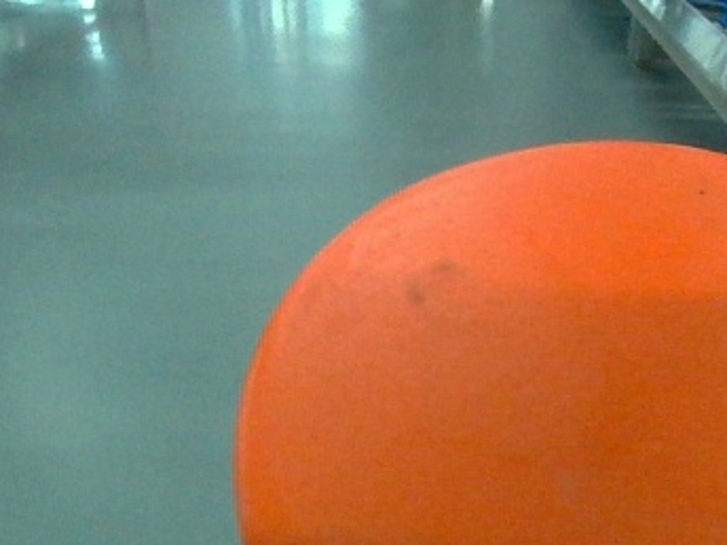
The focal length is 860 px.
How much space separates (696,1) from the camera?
1.55m

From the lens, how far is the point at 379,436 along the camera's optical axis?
7.3 cm

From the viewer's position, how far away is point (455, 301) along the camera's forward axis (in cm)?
8.0

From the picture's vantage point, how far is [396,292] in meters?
0.08

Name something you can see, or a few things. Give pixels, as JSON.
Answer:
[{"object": "orange disc", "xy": [677, 503]}]

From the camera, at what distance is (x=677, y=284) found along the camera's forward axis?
0.08 meters

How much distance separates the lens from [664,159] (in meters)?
0.08

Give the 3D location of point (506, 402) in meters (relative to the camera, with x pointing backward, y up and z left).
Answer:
(-0.074, -0.011, -0.013)

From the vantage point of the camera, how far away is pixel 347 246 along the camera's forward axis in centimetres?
8.6

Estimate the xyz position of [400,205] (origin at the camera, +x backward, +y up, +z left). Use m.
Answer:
(-0.086, 0.007, -0.004)

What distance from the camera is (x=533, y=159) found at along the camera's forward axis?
84 mm
